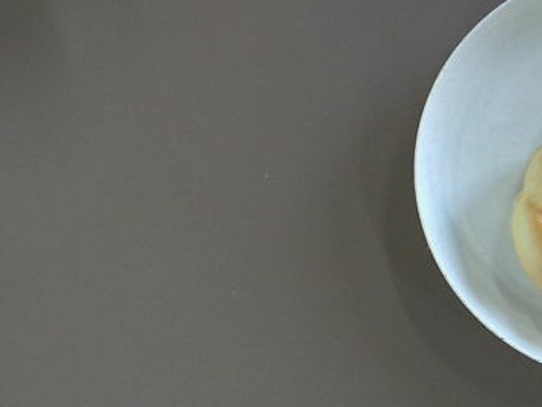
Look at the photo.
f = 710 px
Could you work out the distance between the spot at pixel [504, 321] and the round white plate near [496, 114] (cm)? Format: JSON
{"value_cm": 10.1}
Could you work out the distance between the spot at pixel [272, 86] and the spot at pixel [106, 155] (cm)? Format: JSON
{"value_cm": 9.5}
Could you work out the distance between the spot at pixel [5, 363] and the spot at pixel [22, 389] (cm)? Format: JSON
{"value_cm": 1.7}
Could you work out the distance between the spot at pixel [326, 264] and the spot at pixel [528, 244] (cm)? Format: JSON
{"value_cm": 9.8}
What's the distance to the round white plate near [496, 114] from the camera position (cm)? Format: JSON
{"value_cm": 35.3}
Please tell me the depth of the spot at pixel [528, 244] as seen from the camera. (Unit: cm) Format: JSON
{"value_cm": 33.5}
